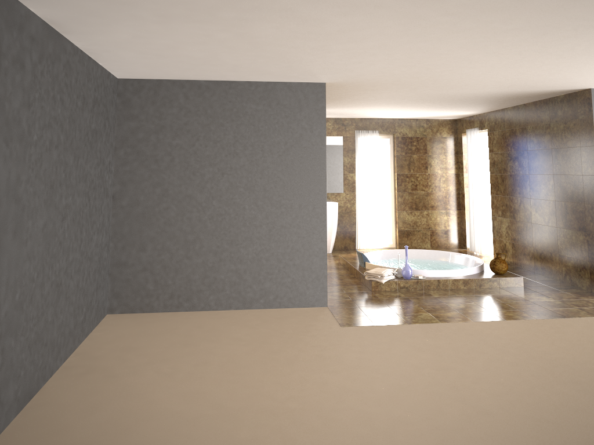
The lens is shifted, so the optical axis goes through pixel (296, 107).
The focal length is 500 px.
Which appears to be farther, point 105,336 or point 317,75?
point 317,75

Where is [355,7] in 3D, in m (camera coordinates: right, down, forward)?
(0.36, -0.63, 3.13)

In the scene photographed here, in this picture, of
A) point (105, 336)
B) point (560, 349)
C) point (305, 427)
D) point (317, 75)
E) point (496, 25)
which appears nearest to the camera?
point (305, 427)

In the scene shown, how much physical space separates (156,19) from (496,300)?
4.92 metres

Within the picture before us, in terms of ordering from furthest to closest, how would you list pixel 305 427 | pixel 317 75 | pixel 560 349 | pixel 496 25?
pixel 317 75
pixel 560 349
pixel 496 25
pixel 305 427

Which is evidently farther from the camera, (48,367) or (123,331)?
(123,331)

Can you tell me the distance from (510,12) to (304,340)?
3.20 m

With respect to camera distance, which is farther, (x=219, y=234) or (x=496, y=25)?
(x=219, y=234)

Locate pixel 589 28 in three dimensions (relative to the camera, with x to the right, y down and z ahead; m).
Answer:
(2.10, -0.57, 3.61)

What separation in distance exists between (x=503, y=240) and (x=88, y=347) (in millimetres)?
6490

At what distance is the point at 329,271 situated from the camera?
743 centimetres

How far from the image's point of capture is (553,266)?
691 centimetres

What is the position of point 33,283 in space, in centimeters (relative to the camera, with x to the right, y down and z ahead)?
(-173, 116, 329)

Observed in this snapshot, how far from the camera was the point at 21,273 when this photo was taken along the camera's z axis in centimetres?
310

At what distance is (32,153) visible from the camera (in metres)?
3.24

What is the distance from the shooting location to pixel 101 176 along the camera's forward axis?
16.1 feet

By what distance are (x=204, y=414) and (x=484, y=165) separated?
25.4ft

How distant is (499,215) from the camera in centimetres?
832

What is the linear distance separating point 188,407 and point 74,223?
1.75 metres

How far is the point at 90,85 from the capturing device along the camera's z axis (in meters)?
4.52

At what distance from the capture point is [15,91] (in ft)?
9.77

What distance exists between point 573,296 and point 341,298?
276 cm

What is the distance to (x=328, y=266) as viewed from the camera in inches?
308
